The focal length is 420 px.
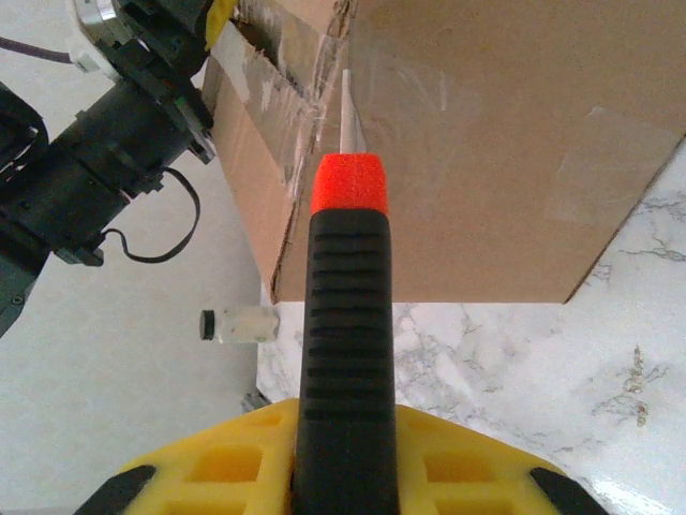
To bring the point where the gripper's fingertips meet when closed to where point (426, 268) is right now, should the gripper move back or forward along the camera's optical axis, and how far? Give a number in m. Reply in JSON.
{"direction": "forward", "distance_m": 0.070}

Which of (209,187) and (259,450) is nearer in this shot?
(259,450)

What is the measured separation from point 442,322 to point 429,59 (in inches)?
8.81

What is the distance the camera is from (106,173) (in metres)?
0.261

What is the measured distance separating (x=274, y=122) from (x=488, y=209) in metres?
0.083

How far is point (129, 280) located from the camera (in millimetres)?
672

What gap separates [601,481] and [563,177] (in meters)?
0.150

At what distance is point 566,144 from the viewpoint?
154 millimetres

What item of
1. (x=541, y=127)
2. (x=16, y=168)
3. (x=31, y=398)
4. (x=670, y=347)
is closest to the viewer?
(x=541, y=127)

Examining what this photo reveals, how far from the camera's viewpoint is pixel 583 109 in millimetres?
147

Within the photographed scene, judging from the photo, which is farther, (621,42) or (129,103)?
(129,103)

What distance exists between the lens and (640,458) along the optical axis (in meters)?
0.188

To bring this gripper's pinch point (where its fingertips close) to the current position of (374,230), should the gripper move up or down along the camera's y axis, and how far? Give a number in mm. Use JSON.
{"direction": "up", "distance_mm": 41}

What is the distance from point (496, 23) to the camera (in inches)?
4.59

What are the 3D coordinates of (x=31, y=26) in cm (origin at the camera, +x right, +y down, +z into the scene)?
(-45.2, -34.1, 60.9)

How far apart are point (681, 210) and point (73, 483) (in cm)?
81.1

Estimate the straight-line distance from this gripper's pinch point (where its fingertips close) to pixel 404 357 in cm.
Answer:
26.2

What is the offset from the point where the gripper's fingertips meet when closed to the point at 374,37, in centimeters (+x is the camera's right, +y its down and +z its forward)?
(0.7, -9.3, 1.3)

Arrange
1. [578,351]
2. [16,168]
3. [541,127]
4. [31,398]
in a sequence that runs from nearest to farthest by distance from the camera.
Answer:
[541,127] < [578,351] < [16,168] < [31,398]

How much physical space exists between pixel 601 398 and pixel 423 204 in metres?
0.145

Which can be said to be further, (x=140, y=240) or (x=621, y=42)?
(x=140, y=240)

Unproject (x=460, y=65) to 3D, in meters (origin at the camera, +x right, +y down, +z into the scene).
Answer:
(0.034, -0.056, 0.120)

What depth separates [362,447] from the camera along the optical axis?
6.0 centimetres

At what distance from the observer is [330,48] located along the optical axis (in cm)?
10.6

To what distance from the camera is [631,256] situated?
0.195 metres

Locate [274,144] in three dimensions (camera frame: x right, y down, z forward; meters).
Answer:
(-0.023, -0.040, 0.143)

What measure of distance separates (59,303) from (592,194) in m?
0.701
